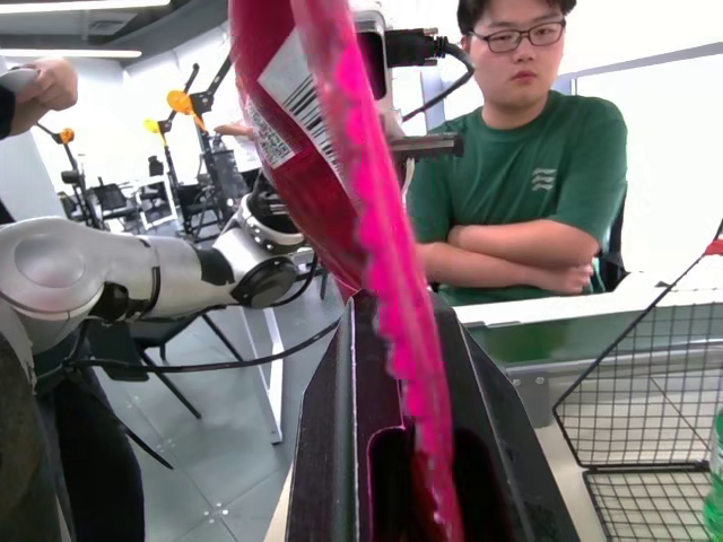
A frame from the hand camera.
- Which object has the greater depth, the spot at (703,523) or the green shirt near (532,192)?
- the green shirt near (532,192)
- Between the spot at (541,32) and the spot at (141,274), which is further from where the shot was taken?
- the spot at (541,32)
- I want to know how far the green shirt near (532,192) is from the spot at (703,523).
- approximately 638mm
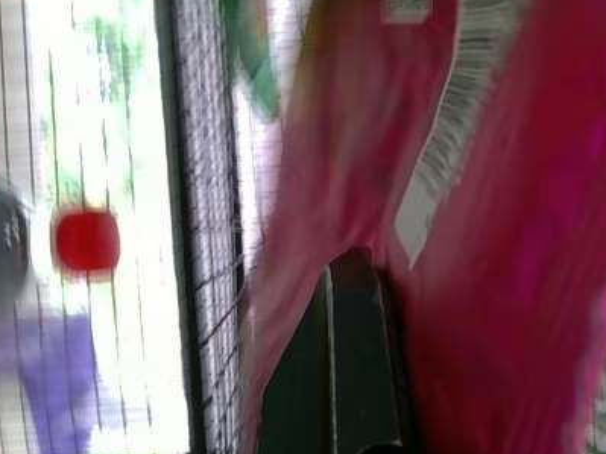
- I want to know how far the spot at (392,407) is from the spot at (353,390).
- approximately 5mm
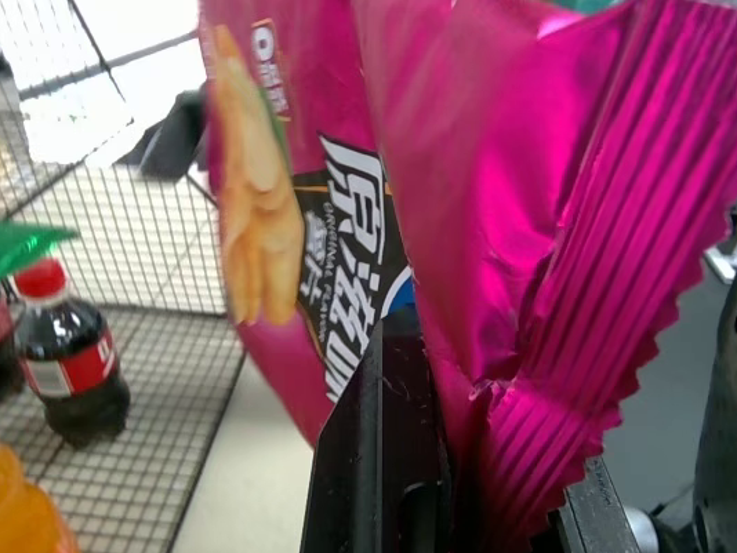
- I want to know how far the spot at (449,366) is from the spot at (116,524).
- approximately 381mm
